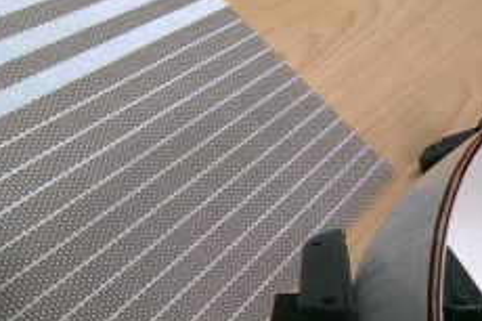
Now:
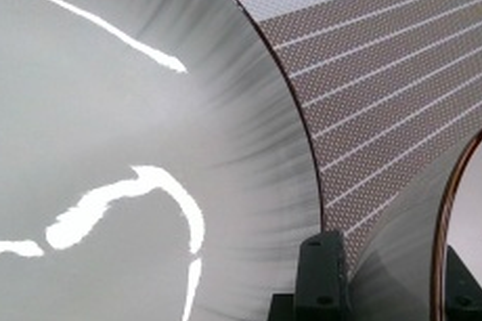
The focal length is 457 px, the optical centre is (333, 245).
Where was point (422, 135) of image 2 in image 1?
[168, 193]
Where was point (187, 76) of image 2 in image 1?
out of view
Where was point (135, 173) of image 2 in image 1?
out of view
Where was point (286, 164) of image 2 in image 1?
out of view
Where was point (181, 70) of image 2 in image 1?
out of view
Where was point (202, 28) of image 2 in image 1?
out of view
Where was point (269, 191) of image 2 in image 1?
out of view
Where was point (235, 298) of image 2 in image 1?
out of view
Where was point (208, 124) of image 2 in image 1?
out of view
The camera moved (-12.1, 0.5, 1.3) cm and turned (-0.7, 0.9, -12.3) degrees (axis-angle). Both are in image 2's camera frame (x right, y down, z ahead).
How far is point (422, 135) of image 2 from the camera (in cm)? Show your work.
Match in image 1: (168, 193)
Lens distortion: small
Without the rotation = (168, 193) rotated by (0.7, -0.9, 12.3) degrees = (175, 152)
Shift in x = 175 - 422 = -247 px
Pixels from centre = 175 - 333 = -158 px
Depth = (focal length × move right - pixels from centre × move ahead) / shift = (457 × (-12.1) - (-158) × 1.3) / (-247) = (-5529.7 - (-205.4)) / (-247) = -5324.3 / (-247) = 21.6 cm
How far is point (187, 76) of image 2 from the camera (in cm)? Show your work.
Match in image 1: out of view, so can't triangulate
Estimated depth ≈ 14.4 cm
